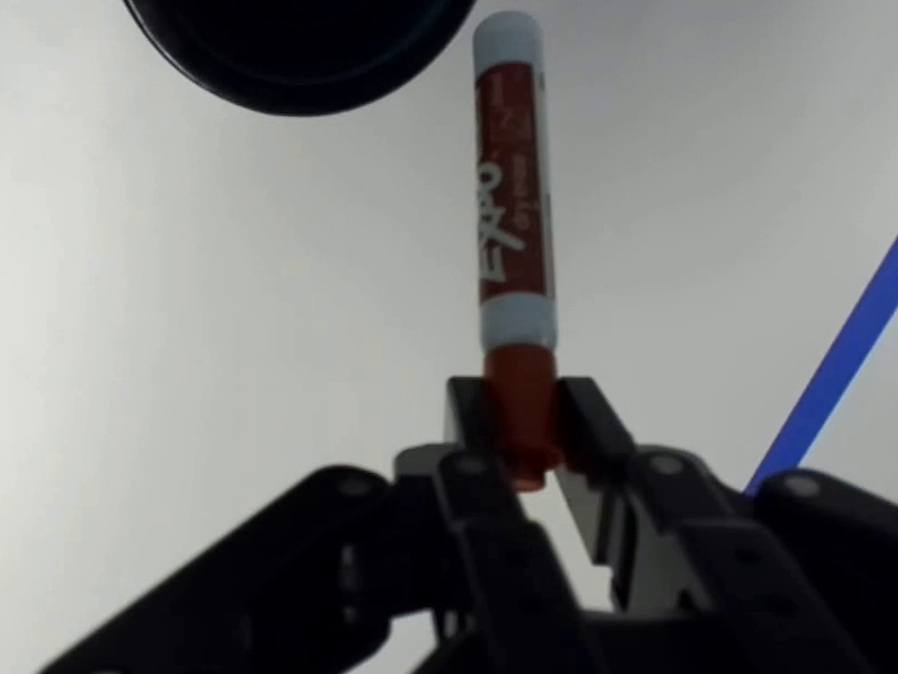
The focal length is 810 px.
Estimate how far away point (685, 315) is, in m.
0.39
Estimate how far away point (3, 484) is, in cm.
38.7
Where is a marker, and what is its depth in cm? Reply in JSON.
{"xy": [511, 179], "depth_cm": 18.3}
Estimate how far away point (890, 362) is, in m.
0.42
